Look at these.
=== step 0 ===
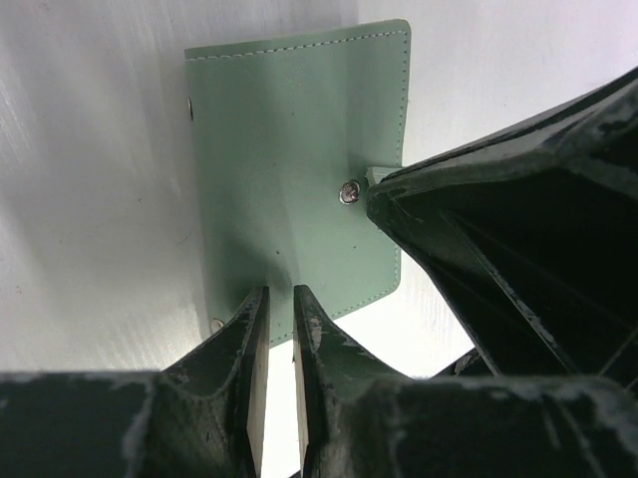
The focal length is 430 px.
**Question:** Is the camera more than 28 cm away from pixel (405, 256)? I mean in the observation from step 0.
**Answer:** No.

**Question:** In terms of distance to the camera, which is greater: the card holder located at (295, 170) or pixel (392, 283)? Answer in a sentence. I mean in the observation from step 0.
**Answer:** Pixel (392, 283) lies farther out.

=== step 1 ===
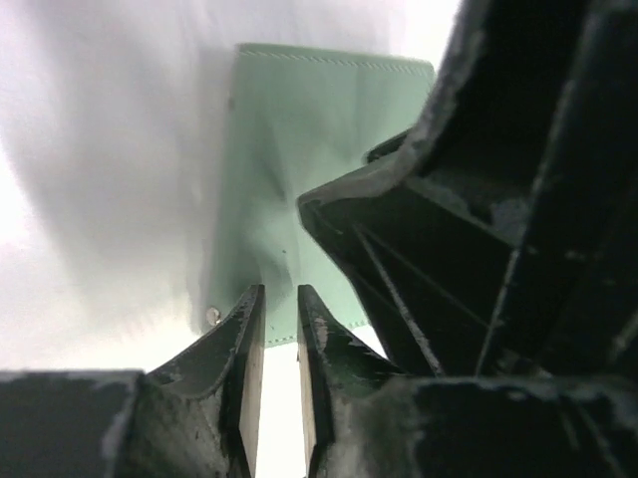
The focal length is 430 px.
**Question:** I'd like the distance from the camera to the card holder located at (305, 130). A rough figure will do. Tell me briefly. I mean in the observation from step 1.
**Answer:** Approximately 15 cm.

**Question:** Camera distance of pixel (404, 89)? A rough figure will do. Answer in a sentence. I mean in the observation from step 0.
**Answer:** I'd estimate 16 cm.

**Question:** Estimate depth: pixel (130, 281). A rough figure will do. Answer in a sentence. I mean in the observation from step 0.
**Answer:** It's roughly 13 cm from the lens.

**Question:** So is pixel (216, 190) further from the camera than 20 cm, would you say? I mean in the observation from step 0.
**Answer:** No.

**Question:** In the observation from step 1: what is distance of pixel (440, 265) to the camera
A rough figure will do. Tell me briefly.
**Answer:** About 8 cm from the camera.

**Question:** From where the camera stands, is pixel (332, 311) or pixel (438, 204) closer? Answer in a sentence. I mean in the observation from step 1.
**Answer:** Pixel (438, 204) is closest.

